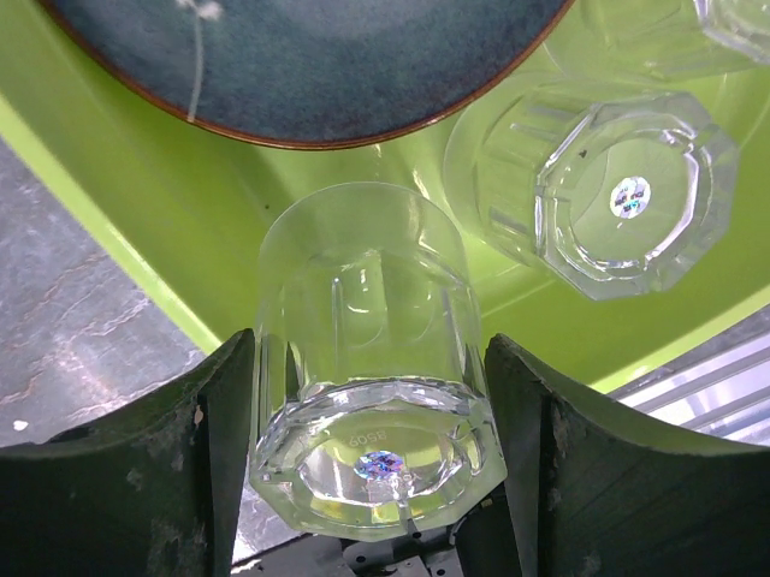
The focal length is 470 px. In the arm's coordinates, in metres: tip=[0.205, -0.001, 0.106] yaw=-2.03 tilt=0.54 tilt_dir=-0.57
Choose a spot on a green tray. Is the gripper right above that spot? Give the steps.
Green tray: pixel (181, 201)
Spot straight below the gripper: (375, 346)
Error right in the image ≈ -0.068 m
Error up in the image ≈ 0.041 m
Image right, in the arm's axes = (cos(yaw), sin(yaw)) = (cos(-2.03), sin(-2.03)) = (-0.443, -0.896)
Image up, in the arm's axes = (-sin(yaw), cos(yaw)) = (0.896, -0.443)
Move = error right × image right + error up × image up = -0.068 × (-0.443, -0.896) + 0.041 × (0.896, -0.443) = (0.067, 0.043) m
Target = tip + move = (0.205, -0.001) + (0.067, 0.043) = (0.272, 0.042) m
Distance to move = √(0.067² + 0.043²) = 0.080 m
Lined up (within 0.02 m)? 0.080 ≥ 0.02, so no
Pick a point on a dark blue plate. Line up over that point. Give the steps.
Dark blue plate: pixel (277, 72)
Spot straight below the gripper: (375, 346)
Error right in the image ≈ -0.032 m
Error up in the image ≈ 0.086 m
Image right, in the arm's axes = (cos(yaw), sin(yaw)) = (cos(-2.03), sin(-2.03)) = (-0.443, -0.896)
Image up, in the arm's axes = (-sin(yaw), cos(yaw)) = (0.896, -0.443)
Move = error right × image right + error up × image up = -0.032 × (-0.443, -0.896) + 0.086 × (0.896, -0.443) = (0.091, -0.009) m
Target = tip + move = (0.205, -0.001) + (0.091, -0.009) = (0.296, -0.010) m
Distance to move = √(0.091² + (-0.009)²) = 0.091 m
Lined up already (within 0.02 m)? 0.091 ≥ 0.02, so no
